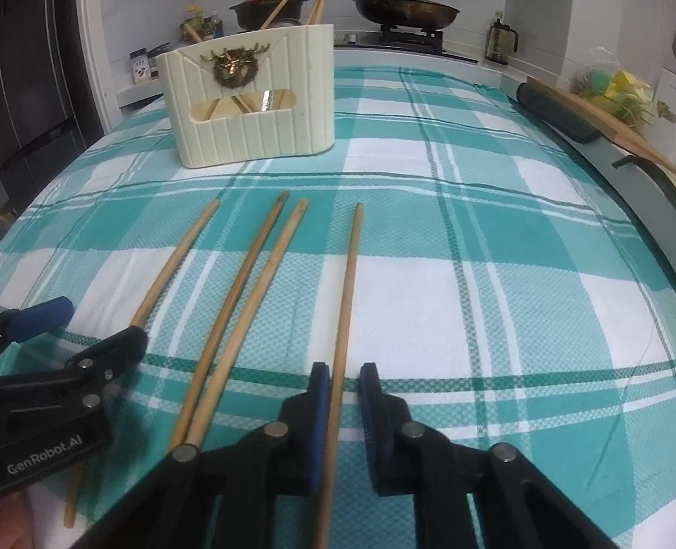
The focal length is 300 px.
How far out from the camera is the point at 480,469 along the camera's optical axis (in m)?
0.06

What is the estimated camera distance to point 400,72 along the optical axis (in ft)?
1.76

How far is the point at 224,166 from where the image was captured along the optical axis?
0.831 feet

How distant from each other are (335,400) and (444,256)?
0.10 metres

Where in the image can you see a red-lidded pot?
(269, 4)

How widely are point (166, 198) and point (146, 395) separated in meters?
0.17

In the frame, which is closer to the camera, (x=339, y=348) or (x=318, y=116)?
(x=339, y=348)

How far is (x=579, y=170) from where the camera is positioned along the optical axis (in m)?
0.28

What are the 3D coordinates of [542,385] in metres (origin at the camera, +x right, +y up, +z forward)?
(0.097, -0.051, 0.112)

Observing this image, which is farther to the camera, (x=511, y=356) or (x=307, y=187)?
(x=307, y=187)

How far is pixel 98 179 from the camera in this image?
27.6 centimetres

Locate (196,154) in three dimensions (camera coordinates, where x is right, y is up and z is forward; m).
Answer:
(-0.132, 0.113, 0.243)

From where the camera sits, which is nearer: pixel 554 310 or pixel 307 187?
pixel 554 310

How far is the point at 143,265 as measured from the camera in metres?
0.17

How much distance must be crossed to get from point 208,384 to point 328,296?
72mm

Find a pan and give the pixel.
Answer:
(405,7)

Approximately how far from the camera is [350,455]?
0.10 m

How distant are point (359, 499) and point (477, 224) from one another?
17.9cm

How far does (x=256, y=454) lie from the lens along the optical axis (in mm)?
64
